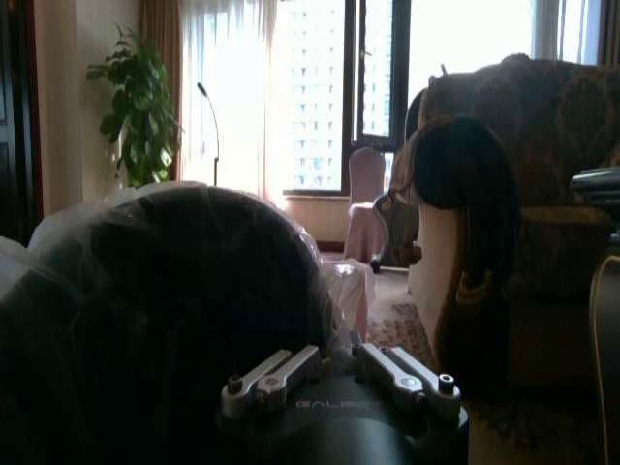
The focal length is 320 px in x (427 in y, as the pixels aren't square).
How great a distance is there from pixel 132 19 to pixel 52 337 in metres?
4.368

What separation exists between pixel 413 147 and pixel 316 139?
113.28 inches

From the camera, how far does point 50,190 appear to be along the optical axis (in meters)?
3.114

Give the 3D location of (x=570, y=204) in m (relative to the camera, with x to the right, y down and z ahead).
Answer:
(1.044, -0.103, 1.261)

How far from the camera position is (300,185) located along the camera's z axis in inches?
150.00

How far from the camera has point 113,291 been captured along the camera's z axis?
20.1 centimetres

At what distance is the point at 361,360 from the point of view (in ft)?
0.637

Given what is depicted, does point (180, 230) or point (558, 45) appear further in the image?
point (558, 45)

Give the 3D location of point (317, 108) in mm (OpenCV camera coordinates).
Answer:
(67, -1154, 3714)

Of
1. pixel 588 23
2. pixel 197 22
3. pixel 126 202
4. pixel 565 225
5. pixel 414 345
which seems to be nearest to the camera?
pixel 126 202

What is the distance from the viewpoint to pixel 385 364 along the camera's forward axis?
173 mm

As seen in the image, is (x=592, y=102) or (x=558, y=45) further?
(x=558, y=45)

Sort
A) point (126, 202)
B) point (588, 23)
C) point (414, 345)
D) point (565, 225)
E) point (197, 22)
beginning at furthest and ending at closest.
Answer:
point (197, 22) → point (588, 23) → point (414, 345) → point (565, 225) → point (126, 202)

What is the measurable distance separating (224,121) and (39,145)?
1766 millimetres

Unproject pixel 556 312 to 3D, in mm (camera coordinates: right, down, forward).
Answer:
(709, 159, 904)

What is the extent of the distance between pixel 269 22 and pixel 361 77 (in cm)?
115.7

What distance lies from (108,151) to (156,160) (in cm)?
63.0

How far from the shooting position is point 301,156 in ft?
12.416

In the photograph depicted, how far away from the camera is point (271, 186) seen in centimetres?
366.4

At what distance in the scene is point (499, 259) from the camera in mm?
932

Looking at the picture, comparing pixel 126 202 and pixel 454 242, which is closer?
pixel 126 202

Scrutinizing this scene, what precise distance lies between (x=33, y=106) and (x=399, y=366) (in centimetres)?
400.6

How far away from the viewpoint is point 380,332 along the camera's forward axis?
4.750ft
